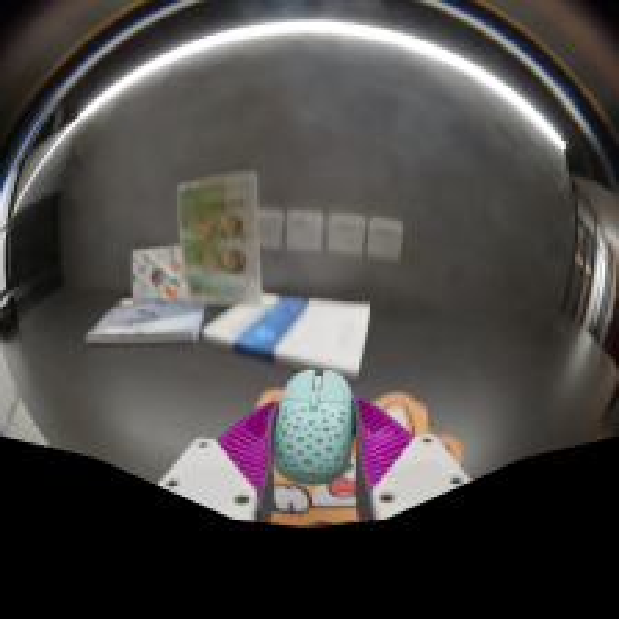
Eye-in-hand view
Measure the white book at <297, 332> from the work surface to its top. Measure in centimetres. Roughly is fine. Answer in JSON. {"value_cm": 3}
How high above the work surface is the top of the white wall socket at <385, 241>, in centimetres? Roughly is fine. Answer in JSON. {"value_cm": 24}
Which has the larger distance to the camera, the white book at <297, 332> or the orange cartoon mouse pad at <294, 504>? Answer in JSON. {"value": "white book"}
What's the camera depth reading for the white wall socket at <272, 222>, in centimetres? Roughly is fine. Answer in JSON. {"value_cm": 58}
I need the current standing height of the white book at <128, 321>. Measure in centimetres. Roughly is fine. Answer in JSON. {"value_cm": 2}
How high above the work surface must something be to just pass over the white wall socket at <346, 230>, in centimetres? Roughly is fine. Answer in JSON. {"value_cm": 24}
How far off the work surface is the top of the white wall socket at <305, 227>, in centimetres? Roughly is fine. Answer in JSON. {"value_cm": 24}
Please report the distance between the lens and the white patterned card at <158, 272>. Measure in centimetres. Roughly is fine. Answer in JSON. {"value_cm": 60}
